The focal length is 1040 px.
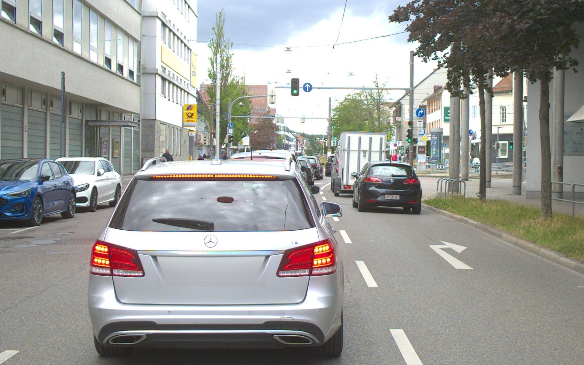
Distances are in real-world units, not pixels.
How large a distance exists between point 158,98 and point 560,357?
58.2 m

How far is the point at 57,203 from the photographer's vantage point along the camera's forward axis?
23.3m

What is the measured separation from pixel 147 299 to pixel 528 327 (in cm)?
442

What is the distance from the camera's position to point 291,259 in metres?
6.76

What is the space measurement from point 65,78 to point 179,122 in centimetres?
3327

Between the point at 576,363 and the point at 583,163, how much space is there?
3466cm

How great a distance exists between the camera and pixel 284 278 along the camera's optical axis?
6755mm

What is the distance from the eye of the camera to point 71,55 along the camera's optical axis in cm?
3941

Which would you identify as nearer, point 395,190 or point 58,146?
point 395,190

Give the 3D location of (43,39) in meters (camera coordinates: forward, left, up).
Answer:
(35.29, 8.36, 4.68)

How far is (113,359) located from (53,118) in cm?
3437

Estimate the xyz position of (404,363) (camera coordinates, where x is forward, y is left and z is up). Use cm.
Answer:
(781, -86, -137)

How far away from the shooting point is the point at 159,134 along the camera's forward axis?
6527cm

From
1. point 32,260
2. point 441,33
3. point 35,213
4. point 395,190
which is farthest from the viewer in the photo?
point 441,33

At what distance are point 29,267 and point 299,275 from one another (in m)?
8.39

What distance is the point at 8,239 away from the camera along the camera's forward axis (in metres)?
19.3

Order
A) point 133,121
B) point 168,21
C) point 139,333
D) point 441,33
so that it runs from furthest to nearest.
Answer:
point 168,21, point 133,121, point 441,33, point 139,333

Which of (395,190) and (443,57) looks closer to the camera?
(395,190)

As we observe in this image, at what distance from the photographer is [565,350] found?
866 cm

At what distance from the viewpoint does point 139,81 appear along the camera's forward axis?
180 ft

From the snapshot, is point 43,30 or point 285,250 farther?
point 43,30

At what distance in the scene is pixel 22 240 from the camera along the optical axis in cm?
1912

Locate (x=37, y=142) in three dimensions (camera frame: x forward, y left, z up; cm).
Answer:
(3821, 925, 133)
